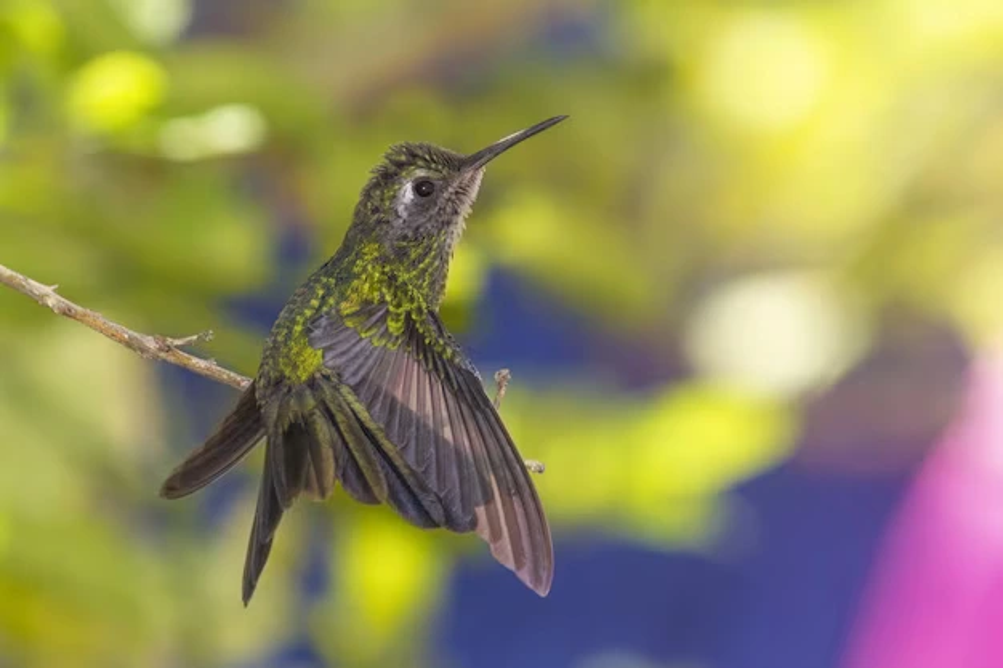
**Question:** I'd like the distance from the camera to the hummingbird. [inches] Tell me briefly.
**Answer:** Roughly 12.0 inches from the viewpoint.

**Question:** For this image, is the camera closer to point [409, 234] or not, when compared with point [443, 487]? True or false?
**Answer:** False

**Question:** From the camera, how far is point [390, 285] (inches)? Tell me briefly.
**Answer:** Its depth is about 13.0 inches.

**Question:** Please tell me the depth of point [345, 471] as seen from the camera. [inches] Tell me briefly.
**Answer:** 11.5 inches or so.

